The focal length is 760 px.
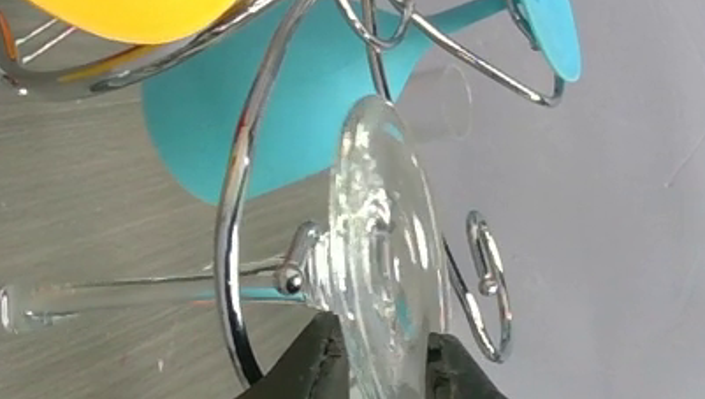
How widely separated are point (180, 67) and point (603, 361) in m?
0.631

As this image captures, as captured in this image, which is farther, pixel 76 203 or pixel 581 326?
pixel 581 326

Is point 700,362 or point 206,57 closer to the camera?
point 206,57

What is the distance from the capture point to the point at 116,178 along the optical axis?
54.2 cm

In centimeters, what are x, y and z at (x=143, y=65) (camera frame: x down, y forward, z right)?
(-3.6, 21.3, -5.6)

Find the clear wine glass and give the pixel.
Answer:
(384, 236)

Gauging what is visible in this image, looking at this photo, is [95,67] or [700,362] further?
[700,362]

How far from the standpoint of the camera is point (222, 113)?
318 millimetres

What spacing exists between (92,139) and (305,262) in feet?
1.358

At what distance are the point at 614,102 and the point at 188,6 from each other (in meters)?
0.686

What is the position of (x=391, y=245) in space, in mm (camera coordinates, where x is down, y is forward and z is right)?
(10, 159, 8)

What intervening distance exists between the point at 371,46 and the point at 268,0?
3.1 centimetres

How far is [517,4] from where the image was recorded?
0.892 ft

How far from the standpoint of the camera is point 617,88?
2.425ft

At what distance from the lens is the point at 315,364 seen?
0.117 metres

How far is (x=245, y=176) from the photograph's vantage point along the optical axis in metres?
0.127

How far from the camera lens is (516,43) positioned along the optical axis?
0.777m

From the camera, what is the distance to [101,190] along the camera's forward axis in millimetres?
529
